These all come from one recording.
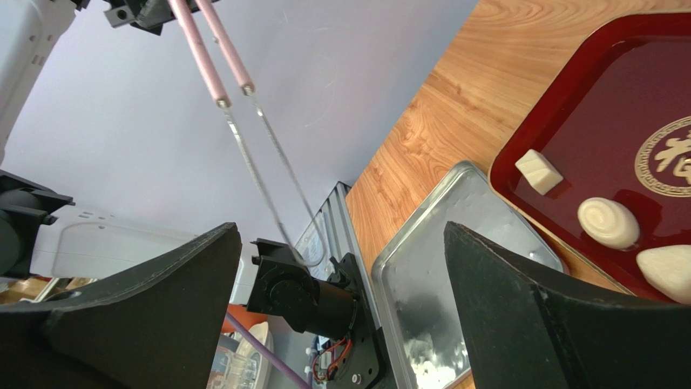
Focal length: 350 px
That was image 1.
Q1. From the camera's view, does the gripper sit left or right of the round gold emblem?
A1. Left.

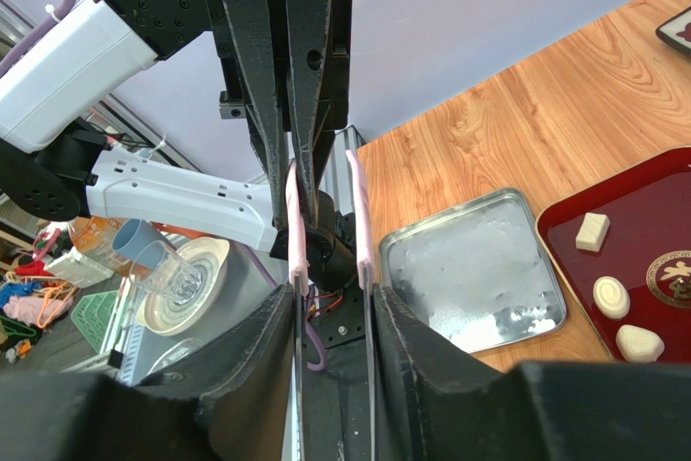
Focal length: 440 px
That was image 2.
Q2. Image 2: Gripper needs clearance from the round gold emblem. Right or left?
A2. Left.

